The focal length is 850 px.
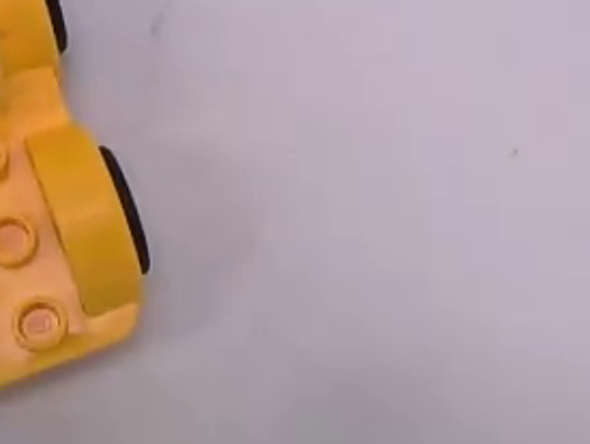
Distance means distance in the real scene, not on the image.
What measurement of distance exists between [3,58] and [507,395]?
0.424 feet

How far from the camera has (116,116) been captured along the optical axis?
18.2 cm

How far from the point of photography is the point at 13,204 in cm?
15.3

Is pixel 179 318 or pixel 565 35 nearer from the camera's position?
pixel 179 318

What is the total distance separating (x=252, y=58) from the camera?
192 millimetres

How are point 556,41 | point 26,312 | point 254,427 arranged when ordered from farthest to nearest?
point 556,41
point 254,427
point 26,312

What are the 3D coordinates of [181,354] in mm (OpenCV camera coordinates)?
(-23, 28, 176)

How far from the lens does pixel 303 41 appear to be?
19.6 cm

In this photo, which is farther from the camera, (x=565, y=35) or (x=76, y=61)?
(x=565, y=35)

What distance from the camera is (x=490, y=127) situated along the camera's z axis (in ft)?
0.67

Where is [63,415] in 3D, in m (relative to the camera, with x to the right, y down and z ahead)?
(-0.046, 0.038, 0.169)

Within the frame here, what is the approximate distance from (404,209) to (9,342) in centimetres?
9.1

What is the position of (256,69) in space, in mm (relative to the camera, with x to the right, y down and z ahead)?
(-9, -35, 192)

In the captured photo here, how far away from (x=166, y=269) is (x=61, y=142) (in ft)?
0.13

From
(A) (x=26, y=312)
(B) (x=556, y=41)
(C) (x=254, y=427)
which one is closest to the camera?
(A) (x=26, y=312)

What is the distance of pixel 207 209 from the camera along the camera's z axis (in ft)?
0.60

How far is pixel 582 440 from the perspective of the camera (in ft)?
0.64

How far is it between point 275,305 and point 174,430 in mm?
33

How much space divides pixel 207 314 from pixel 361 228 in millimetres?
40

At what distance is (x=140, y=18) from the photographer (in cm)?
18.8

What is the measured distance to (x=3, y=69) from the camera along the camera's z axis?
0.507ft

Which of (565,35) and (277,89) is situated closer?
(277,89)

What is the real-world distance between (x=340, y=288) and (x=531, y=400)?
53 mm
